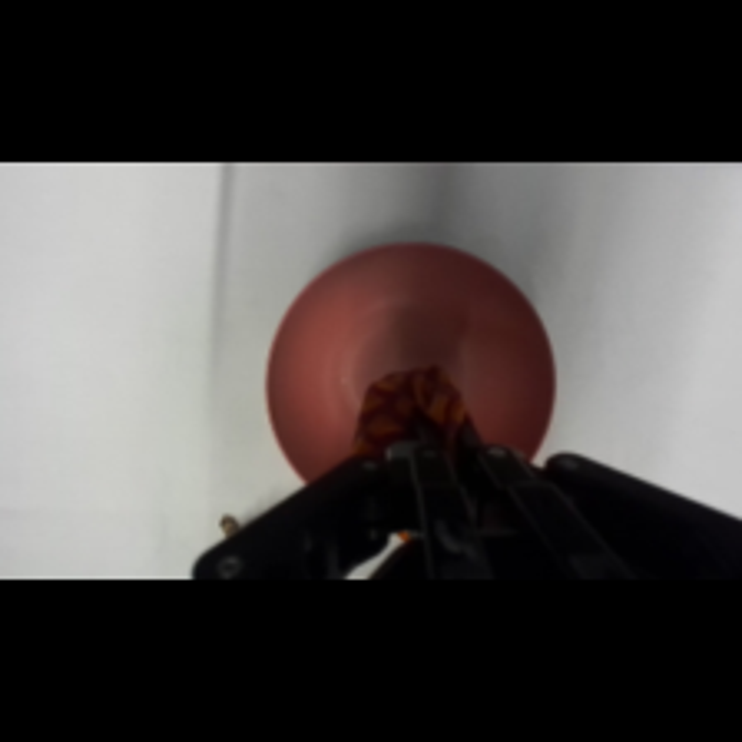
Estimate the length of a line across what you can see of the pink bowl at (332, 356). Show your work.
True size ≈ 16.9 cm
Edges: (270, 370), (547, 341)
Size in the image = sqrt((547 - 270)^2 + (370 - 341)^2) = 279 px
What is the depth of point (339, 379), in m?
0.294
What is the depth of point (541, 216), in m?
0.280
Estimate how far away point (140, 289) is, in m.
0.298
